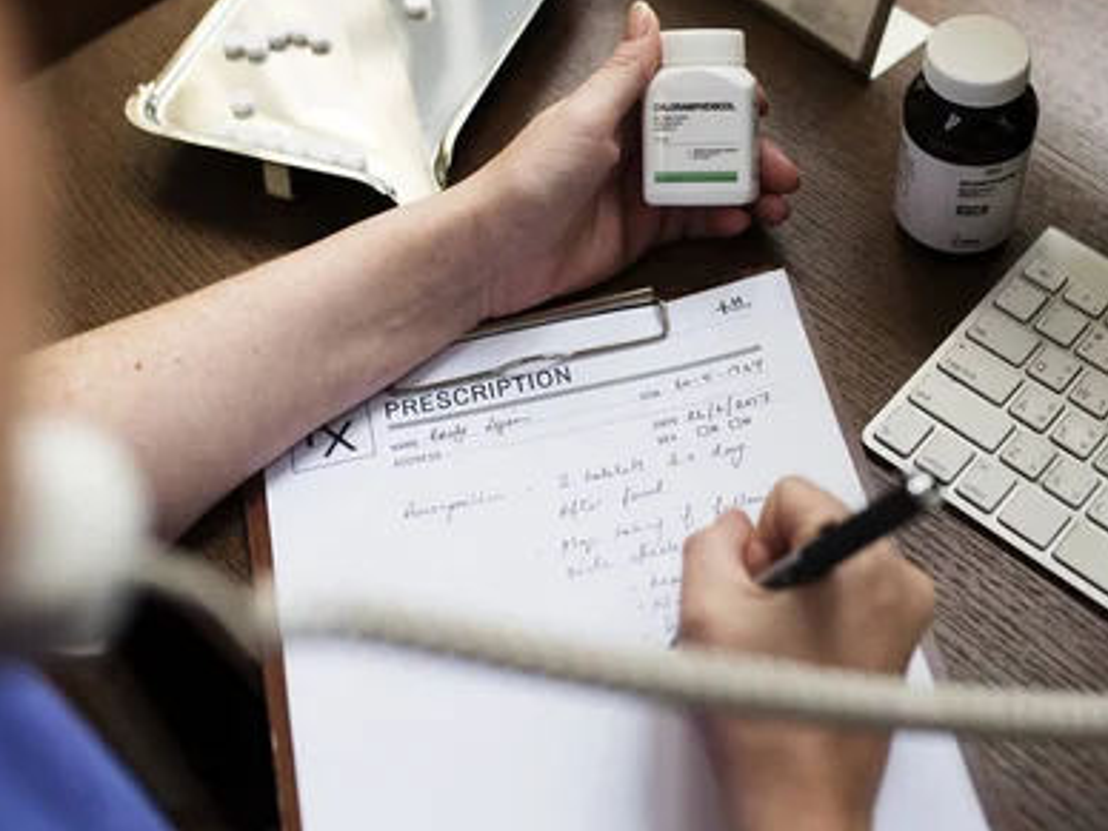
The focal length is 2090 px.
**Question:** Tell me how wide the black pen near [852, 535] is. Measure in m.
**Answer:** About 0.010 meters.

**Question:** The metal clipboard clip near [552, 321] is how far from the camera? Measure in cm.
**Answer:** About 80.3 centimeters.

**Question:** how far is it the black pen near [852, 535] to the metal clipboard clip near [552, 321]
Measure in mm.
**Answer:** About 184 millimeters.

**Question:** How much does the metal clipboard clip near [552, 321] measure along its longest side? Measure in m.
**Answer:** About 0.112 meters.

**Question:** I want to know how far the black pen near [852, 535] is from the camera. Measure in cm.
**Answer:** About 66.8 centimeters.

